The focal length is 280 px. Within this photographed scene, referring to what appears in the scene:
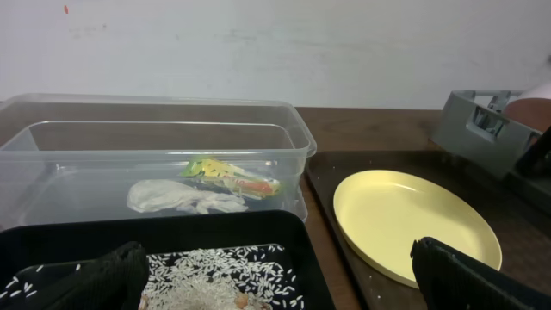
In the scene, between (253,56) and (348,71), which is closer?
(253,56)

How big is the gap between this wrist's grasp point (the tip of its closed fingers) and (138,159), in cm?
19.4

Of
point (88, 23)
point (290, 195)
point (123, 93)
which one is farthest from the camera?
point (123, 93)

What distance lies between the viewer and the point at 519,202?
410mm

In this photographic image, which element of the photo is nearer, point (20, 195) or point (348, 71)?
point (20, 195)

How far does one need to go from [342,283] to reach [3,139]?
0.364 meters

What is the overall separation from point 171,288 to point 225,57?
431 mm

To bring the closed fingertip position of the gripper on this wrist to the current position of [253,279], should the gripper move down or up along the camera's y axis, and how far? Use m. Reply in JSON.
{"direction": "down", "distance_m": 0.081}

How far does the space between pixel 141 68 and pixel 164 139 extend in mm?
236

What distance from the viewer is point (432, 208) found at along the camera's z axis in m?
0.370

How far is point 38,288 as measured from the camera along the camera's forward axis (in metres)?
0.229

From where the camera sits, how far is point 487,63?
0.680 meters

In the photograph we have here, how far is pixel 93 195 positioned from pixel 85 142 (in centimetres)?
12.5

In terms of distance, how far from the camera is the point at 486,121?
47.2 cm

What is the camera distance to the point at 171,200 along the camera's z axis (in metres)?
0.300

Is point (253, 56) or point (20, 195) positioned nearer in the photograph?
point (20, 195)

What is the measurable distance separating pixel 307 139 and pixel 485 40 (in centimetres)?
63.2

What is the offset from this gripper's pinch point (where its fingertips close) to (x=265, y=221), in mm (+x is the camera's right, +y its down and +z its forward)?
(-11, 33, 188)

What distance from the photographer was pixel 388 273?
0.895 feet

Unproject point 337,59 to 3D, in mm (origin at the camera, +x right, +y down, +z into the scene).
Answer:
(127, -204, 596)

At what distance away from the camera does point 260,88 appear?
0.591 meters

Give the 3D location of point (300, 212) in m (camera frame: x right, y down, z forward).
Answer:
(0.027, 0.069, 0.340)

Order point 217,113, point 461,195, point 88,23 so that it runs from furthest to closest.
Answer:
point 88,23, point 461,195, point 217,113

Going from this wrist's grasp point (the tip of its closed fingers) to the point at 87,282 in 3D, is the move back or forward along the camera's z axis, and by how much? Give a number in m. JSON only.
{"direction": "back", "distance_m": 0.024}

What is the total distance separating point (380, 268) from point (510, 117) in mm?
353

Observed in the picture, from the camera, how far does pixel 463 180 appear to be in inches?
17.45

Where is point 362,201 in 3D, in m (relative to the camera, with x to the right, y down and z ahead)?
(0.111, 0.060, 0.366)
